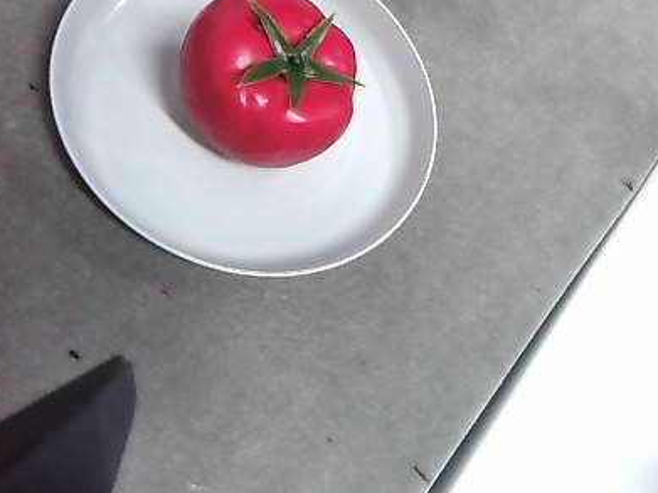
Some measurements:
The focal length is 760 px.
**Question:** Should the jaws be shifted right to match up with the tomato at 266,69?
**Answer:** no

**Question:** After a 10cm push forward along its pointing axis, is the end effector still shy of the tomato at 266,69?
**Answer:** yes

